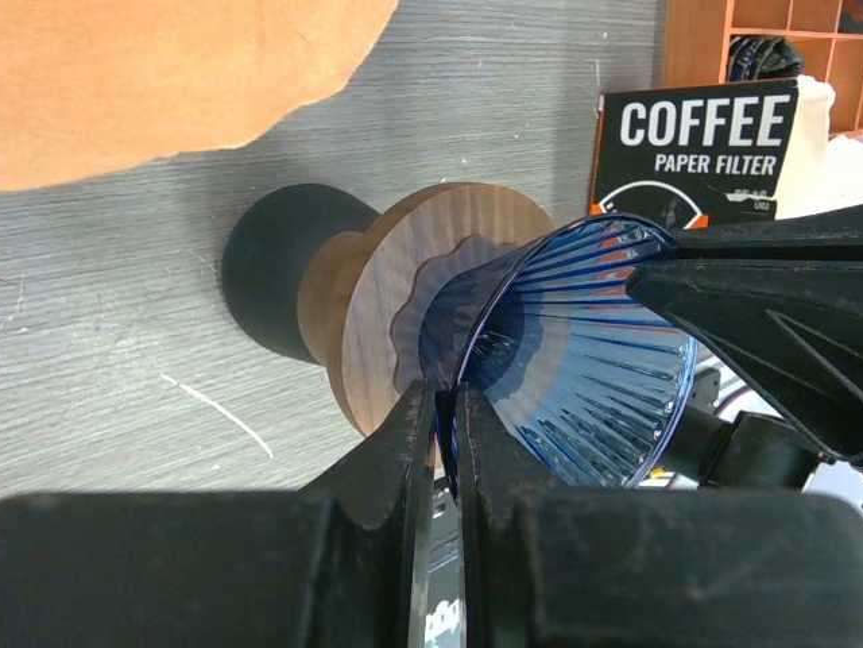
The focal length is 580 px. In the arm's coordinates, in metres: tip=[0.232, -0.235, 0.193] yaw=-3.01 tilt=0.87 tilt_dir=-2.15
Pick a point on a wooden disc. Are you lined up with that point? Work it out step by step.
Wooden disc: pixel (379, 289)
Going straight down, the gripper lands at: (370, 364)
Error right in the image ≈ 0.003 m
Error up in the image ≈ 0.023 m
Image right, in the arm's axes = (cos(yaw), sin(yaw)) = (cos(-3.01), sin(-3.01)) = (-0.991, -0.131)
Image up, in the arm's axes = (-sin(yaw), cos(yaw)) = (0.131, -0.991)
Move = error right * image right + error up * image up = 0.003 * (-0.991, -0.131) + 0.023 * (0.131, -0.991) = (0.000, -0.023) m
Goal = tip + move = (0.232, -0.235) + (0.000, -0.023) = (0.232, -0.258) m
Distance to move = sqrt(0.000^2 + (-0.023)^2) = 0.023 m
Lined up (within 0.02 m)? 0.023 >= 0.02, so no
